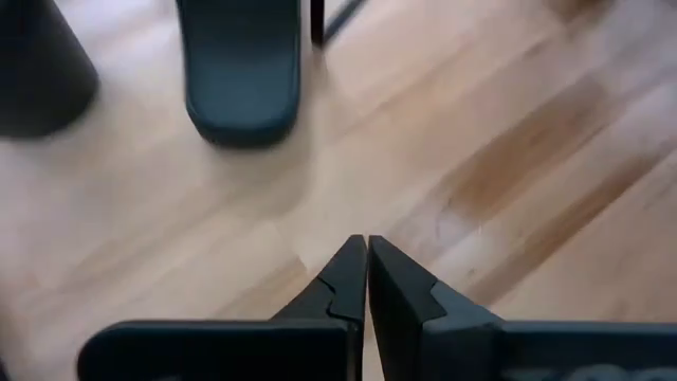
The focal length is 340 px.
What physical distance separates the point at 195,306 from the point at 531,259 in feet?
0.74

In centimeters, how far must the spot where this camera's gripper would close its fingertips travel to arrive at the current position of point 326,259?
12.0

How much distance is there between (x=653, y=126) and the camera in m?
0.27

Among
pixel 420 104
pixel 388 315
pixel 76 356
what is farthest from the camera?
pixel 420 104

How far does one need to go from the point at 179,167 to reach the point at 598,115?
0.32m

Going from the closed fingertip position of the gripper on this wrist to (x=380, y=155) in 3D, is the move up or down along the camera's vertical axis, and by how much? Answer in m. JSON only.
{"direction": "up", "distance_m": 0.047}

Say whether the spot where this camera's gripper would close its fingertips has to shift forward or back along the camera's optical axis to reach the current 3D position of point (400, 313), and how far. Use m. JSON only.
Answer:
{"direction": "back", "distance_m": 0.043}

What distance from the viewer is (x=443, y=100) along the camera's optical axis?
10.45 inches

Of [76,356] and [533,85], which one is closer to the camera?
[76,356]

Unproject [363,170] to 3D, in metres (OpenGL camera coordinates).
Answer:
(0.016, 0.016, -0.244)

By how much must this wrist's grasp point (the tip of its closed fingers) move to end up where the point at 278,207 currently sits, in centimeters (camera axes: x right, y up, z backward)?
(-5.2, 0.9, -12.3)

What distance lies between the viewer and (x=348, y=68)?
0.876ft

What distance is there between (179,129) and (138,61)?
6.6 cm

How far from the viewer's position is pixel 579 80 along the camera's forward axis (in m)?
0.28

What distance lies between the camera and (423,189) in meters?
0.24

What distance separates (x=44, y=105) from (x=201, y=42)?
10.4 centimetres

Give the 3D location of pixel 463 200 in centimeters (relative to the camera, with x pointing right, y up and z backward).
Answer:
(8.8, -0.5, -24.4)

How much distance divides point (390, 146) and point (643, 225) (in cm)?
19.5

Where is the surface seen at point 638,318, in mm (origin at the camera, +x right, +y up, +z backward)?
(201, -84, -229)

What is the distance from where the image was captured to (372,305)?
9.1 cm

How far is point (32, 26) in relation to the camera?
182mm

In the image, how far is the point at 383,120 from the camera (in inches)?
10.10

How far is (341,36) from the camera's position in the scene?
27.5cm

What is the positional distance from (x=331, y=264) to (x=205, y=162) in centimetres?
18.3

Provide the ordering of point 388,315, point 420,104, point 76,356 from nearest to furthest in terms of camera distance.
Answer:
point 388,315 → point 76,356 → point 420,104
